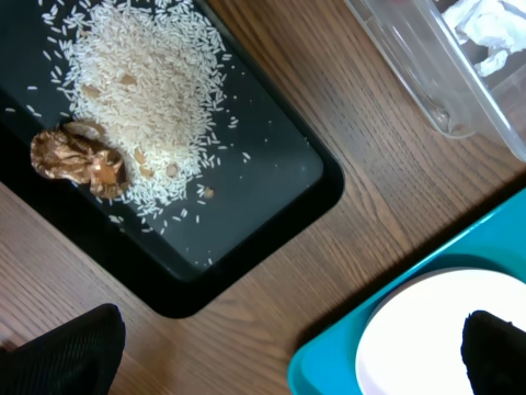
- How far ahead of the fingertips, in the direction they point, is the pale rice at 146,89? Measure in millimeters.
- That'd be 198 mm.
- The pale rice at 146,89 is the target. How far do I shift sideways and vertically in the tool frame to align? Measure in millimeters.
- The gripper should go 109 mm to the left and 30 mm up.
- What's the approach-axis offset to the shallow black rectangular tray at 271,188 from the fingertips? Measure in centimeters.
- Estimated 19.7 cm.
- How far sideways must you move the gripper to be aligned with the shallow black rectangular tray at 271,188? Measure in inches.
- That's 0.8 in to the left.
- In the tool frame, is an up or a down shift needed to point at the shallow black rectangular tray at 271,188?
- Shift down.
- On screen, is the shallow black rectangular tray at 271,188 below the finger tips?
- No.
